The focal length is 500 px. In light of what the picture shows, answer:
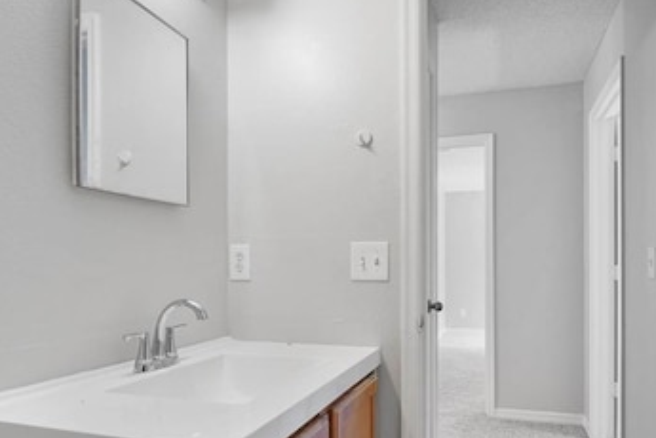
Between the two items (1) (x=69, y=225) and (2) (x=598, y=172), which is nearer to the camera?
(1) (x=69, y=225)

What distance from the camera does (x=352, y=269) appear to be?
1.58 m

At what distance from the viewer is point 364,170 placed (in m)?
1.60

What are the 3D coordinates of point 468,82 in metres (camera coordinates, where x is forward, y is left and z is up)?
(3.51, -0.97, 0.91)

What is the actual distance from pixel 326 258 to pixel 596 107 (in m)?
2.20

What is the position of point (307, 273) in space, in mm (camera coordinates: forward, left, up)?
(1640, 66, -187)

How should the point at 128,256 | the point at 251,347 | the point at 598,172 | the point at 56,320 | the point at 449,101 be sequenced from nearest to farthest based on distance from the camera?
the point at 56,320
the point at 128,256
the point at 251,347
the point at 598,172
the point at 449,101

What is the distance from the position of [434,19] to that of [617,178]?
148cm

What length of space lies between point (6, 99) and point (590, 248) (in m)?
3.04

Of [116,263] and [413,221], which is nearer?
[116,263]

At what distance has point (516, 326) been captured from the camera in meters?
3.39

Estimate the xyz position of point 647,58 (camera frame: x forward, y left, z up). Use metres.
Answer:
(1.95, -1.23, 0.61)

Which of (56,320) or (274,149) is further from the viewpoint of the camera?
(274,149)

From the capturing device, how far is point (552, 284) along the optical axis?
131 inches

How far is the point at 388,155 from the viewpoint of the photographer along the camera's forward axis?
158 cm

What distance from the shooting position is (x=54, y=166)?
1.13 m

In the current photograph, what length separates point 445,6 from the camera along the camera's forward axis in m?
2.55

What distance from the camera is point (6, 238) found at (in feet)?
3.33

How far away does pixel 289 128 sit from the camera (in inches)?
67.4

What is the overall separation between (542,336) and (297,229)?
241 cm

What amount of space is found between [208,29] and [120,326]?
1.00 meters

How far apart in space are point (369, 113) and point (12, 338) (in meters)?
1.13

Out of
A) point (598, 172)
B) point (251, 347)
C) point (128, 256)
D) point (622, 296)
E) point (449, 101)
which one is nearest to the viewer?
point (128, 256)
